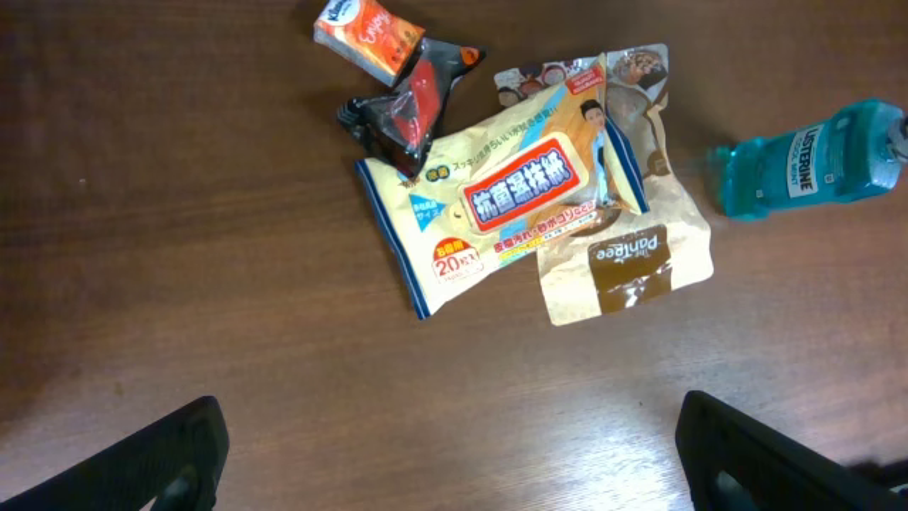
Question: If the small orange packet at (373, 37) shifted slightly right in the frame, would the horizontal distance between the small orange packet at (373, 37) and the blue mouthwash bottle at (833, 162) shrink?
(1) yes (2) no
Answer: (1) yes

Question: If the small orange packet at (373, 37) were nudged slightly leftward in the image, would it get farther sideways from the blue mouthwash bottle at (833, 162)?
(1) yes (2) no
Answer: (1) yes

